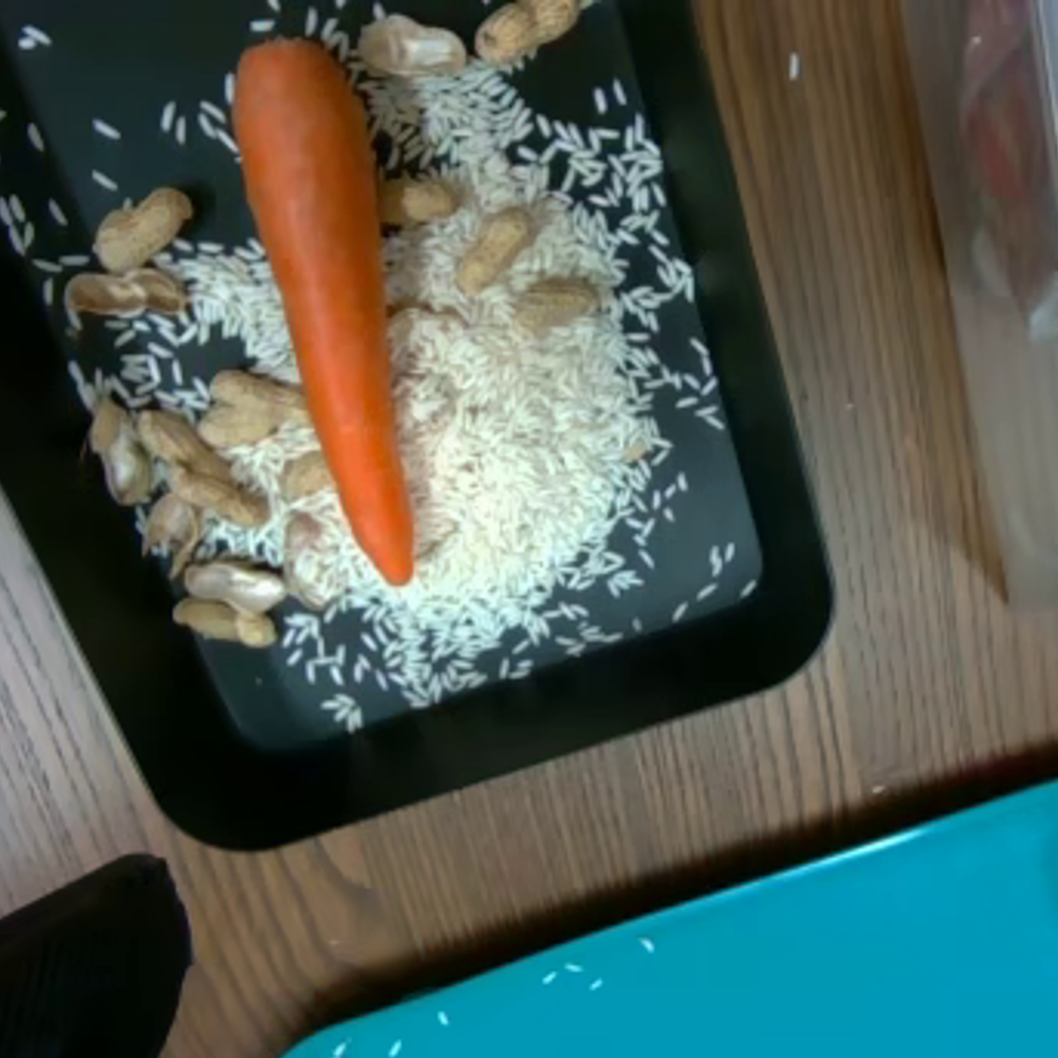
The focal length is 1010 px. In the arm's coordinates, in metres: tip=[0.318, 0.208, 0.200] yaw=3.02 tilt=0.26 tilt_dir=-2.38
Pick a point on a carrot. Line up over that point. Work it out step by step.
Carrot: at (300, 118)
Where the gripper would land: (546, 500)
Gap right in the picture ~ -0.055 m
Gap up in the picture ~ 0.095 m
Picture right, in the arm's axes = (cos(yaw), sin(yaw)) = (cos(3.02), sin(3.02)) = (-0.993, 0.121)
Picture up, in the arm's axes = (-sin(yaw), cos(yaw)) = (-0.121, -0.993)
Move = gap right * picture right + gap up * picture up = -0.055 * (-0.993, 0.121) + 0.095 * (-0.121, -0.993) = (0.043, -0.101) m
Goal = tip + move = (0.318, 0.208) + (0.043, -0.101) = (0.361, 0.107) m
Distance to move = sqrt(0.043**2 + (-0.101)**2) = 0.110 m
Lined up already (within 0.02 m)? 0.110 >= 0.02, so no
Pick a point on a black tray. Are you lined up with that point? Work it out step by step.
Black tray: at (260, 775)
Where the gripper would land: (546, 500)
Gap right in the picture ~ -0.085 m
Gap up in the picture ~ -0.079 m
Picture right, in the arm's axes = (cos(yaw), sin(yaw)) = (cos(3.02), sin(3.02)) = (-0.993, 0.121)
Picture up, in the arm's axes = (-sin(yaw), cos(yaw)) = (-0.121, -0.993)
Move = gap right * picture right + gap up * picture up = -0.085 * (-0.993, 0.121) + (-0.079) * (-0.121, -0.993) = (0.094, 0.068) m
Goal = tip + move = (0.318, 0.208) + (0.094, 0.068) = (0.412, 0.276) m
Distance to move = sqrt(0.094**2 + 0.068**2) = 0.116 m
Lined up (within 0.02 m)? 0.116 >= 0.02, so no
